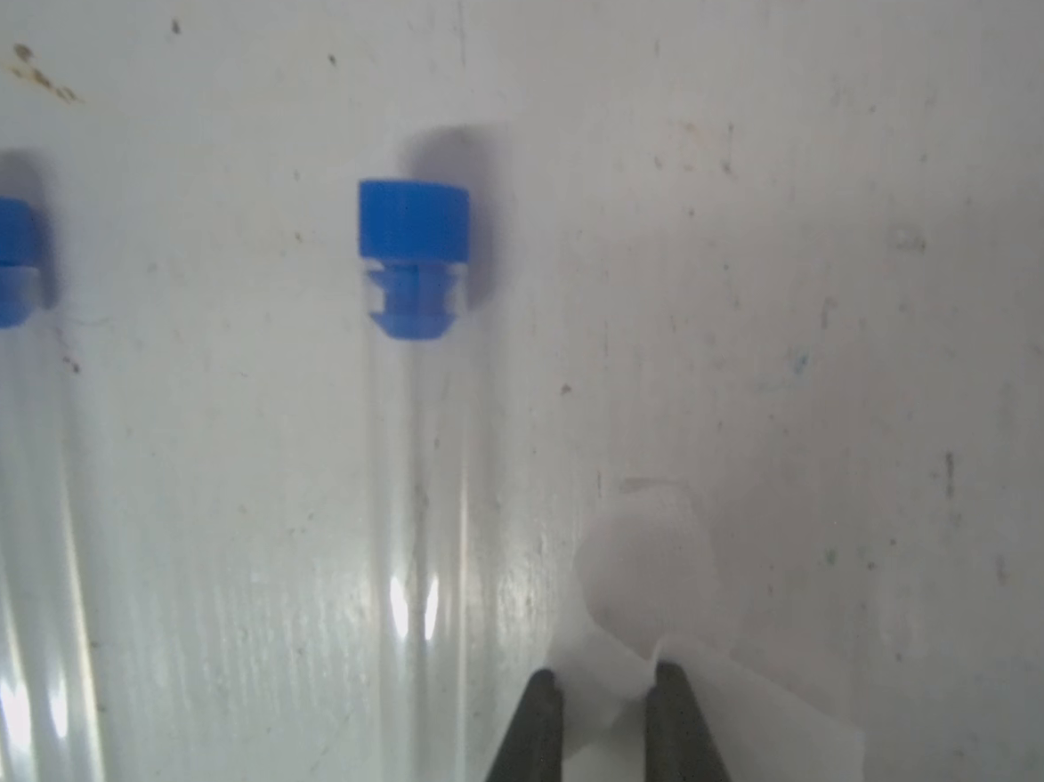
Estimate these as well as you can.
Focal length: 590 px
Looking at this photo, what's the depth of the blue cap located at column 410, row 212? Report lengths in cm. A rough figure will do. Say it as you would aloud. eight centimetres
